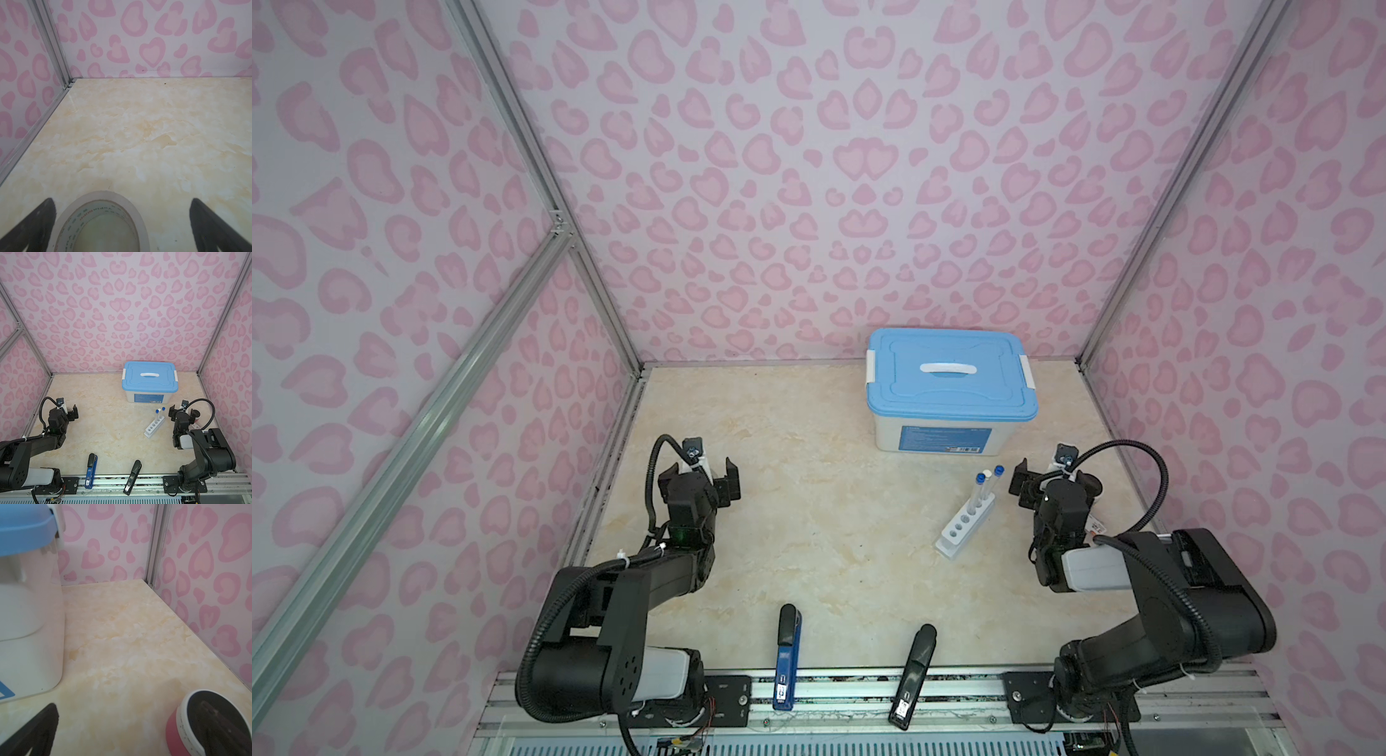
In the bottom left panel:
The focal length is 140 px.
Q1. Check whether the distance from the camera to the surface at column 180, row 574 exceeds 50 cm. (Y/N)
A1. N.

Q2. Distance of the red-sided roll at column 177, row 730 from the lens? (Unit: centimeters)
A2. Maybe 13.4 cm.

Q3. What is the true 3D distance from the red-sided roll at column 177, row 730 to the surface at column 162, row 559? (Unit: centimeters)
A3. 44.3 cm

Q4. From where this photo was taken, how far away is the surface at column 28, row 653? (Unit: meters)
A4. Its depth is about 0.123 m.

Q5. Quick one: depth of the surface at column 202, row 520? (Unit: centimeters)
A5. Close to 30.9 cm.

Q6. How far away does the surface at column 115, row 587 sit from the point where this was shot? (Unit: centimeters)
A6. Around 40.9 cm.

